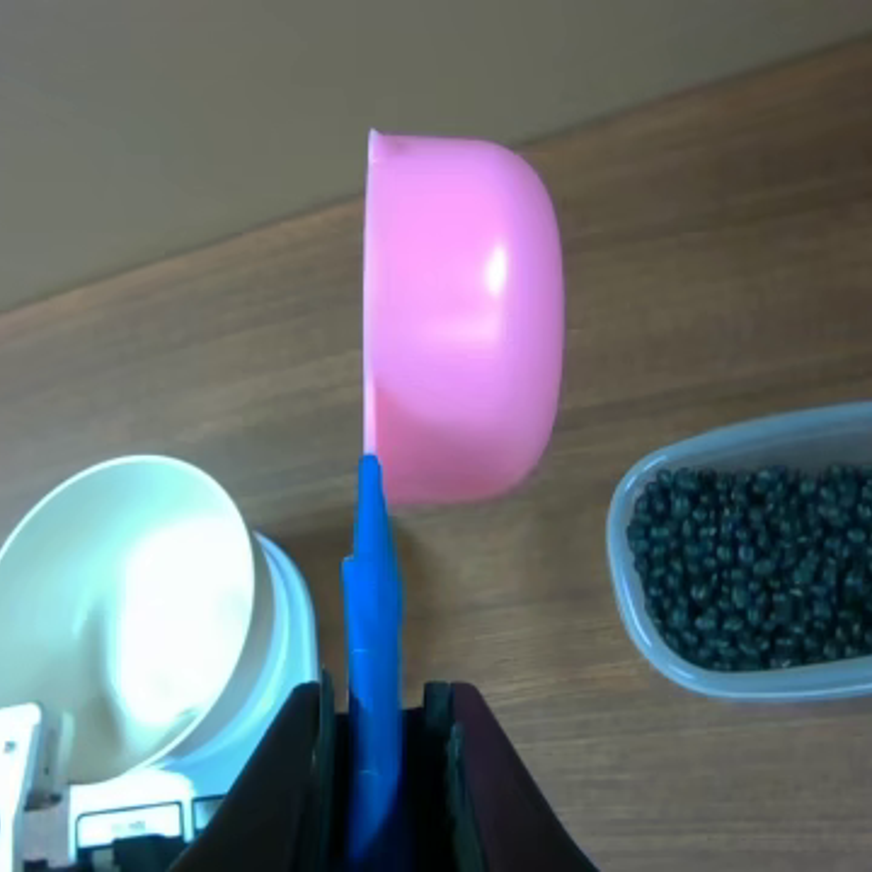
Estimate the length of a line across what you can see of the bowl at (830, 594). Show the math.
Physical size ≈ 12.3 cm
Opposite edges: (798, 411), (849, 695)
Apparent size = sqrt((849 - 798)^2 + (695 - 411)^2) = 289 px
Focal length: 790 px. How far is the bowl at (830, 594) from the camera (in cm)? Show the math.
Depth = focal length * physical size / apparent size = 790 * 12.3 / 289 = 33.6 cm
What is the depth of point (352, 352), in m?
0.546
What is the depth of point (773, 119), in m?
0.519
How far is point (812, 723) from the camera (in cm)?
36.8
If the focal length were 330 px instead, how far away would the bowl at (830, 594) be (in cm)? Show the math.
Depth = focal length * physical size / apparent size = 330 * 12.3 / 289 = 14.0 cm
